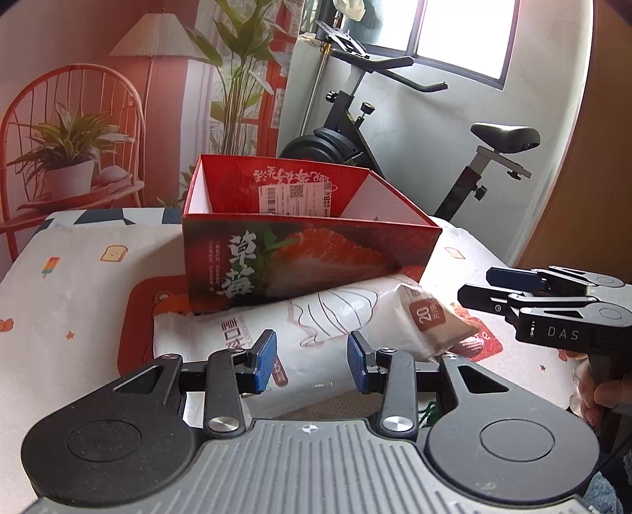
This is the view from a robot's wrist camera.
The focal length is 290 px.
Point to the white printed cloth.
(79, 277)
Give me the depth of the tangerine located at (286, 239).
Tangerine not found.
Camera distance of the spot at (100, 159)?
Roughly 57.5 cm.
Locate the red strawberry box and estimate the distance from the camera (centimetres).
(308, 257), 31.9 cm
